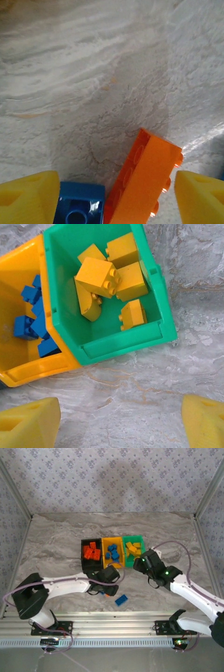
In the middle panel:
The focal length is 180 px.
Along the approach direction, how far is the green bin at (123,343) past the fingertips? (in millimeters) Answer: 115 mm
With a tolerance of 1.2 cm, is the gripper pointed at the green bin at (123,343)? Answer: No
